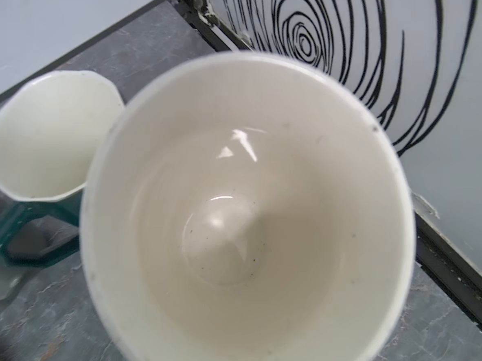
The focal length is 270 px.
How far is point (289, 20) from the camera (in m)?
0.287
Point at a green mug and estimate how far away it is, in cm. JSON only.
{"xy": [49, 126], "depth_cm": 18.1}
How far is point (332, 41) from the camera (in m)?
0.255
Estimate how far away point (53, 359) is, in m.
0.225
